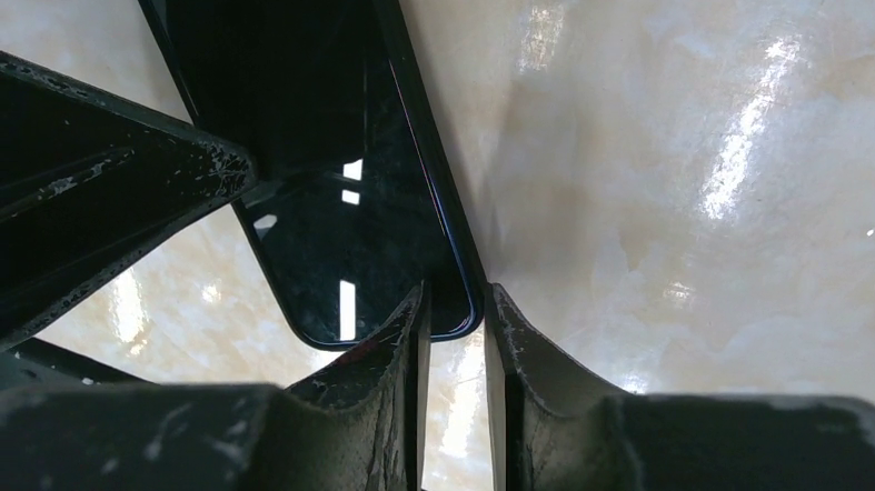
1. What's the along-axis gap between the gripper tips and the black phone? Reply in plain English.
About 0.047 m along the axis.
2. Does the black phone sit on the left-hand side of the gripper in this picture?
Yep.
